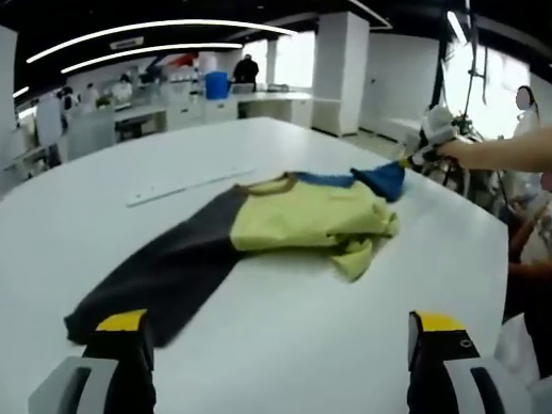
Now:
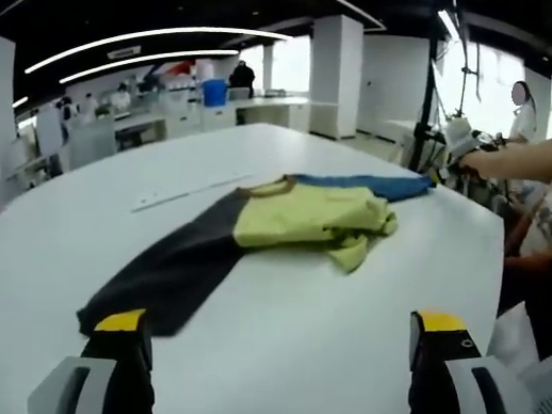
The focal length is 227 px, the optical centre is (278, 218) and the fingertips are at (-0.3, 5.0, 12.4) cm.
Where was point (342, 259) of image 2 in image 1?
[346, 265]
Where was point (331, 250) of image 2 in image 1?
[335, 255]
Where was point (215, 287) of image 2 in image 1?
[212, 292]
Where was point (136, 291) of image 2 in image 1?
[129, 295]
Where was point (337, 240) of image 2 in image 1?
[341, 246]
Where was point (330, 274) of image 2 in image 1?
[333, 280]
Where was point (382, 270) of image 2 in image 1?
[385, 275]
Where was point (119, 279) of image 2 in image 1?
[110, 281]
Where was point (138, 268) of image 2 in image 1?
[130, 270]
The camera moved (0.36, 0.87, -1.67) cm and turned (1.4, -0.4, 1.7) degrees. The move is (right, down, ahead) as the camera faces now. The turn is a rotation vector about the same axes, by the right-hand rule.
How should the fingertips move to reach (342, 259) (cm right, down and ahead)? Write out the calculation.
Same point in image 1: (346, 265)
Lens distortion: small
Without the rotation = (346, 265) rotated by (-1.4, 0.4, -1.7) degrees = (350, 269)
Shift in y = 269 - 259 = 10 px
Pixels from centre = 269 - 218 = 51 px
Depth = (focal length * move down - pixels from centre * move ahead) / shift = (227 * 0.87 - 51 * (-1.67)) / 10 = (197.49 - (-85.17)) / 10 = 282.66 / 10 = 28.3 cm
Right of the camera ~ 8.3 cm
Down from the camera ~ 5.2 cm
From the fingertips = (right, down, depth) - fingertips = (8.3, 5.2, 28.3) - (-0.3, 5.0, 12.4) = (8.6, 0.2, 15.9) cm
If I closed now, would that point be between the fingertips? no
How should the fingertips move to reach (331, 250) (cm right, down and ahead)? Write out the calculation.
Same point in image 1: (335, 255)
Lens distortion: small
Without the rotation = (335, 255) rotated by (-1.4, 0.4, -1.7) degrees = (338, 259)
Shift in y = 259 - 250 = 9 px, too small to triangulate
Estimated depth ~ 30.9 cm
Right of the camera ~ 7.5 cm
Down from the camera ~ 4.4 cm
From the fingertips = (right, down, depth) - fingertips = (7.5, 4.4, 30.9) - (-0.3, 5.0, 12.4) = (7.8, -0.6, 18.5) cm
If I closed now, would that point be between the fingertips? no
